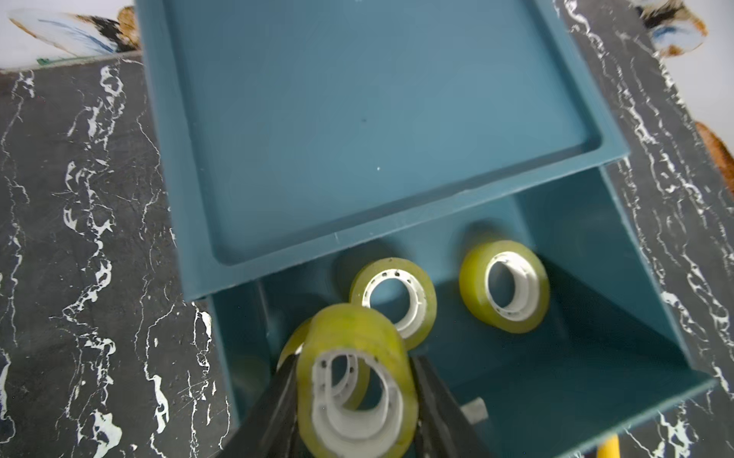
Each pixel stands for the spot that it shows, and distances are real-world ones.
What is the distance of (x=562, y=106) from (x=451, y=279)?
10.1cm

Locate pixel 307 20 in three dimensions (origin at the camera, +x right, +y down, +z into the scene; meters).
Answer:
(-0.023, -0.086, 0.116)

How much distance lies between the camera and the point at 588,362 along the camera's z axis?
0.439 feet

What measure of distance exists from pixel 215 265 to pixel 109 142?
0.357 metres

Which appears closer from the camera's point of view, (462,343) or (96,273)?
(462,343)

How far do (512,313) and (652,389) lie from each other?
5.7cm

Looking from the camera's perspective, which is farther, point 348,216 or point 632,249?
point 632,249

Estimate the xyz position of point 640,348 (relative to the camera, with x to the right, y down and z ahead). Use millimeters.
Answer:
(137, 57, 125)

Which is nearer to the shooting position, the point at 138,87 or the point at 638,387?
the point at 638,387

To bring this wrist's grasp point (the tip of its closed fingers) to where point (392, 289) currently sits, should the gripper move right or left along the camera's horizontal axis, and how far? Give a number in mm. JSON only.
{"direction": "right", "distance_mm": 20}

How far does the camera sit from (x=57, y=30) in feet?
1.030

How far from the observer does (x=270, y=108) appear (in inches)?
4.14

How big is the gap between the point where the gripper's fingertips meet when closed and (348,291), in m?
0.061

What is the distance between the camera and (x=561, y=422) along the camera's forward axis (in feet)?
0.345

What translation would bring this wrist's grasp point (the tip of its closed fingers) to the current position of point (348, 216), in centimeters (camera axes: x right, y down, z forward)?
(-0.4, -5.3, 0.2)

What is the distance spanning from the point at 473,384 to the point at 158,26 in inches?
8.83

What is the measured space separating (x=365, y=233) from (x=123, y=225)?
34.1 centimetres

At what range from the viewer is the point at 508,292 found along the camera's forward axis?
6.34 inches

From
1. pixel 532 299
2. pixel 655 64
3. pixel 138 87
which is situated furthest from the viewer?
pixel 655 64

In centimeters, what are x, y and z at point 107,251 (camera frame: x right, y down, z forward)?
(-28.3, 2.9, 28.8)

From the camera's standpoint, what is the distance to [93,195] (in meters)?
0.298

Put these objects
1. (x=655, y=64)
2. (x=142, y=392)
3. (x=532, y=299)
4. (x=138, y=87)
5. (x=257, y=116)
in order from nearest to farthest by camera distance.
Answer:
(x=257, y=116) < (x=532, y=299) < (x=142, y=392) < (x=138, y=87) < (x=655, y=64)

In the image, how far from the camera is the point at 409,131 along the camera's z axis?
108mm

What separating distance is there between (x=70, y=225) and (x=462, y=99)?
1.363 feet

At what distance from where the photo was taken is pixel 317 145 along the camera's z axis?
4.07 inches

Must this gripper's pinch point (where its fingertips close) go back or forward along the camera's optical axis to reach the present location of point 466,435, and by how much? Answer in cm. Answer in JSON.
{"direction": "back", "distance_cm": 3.3}

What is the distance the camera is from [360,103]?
0.109 m
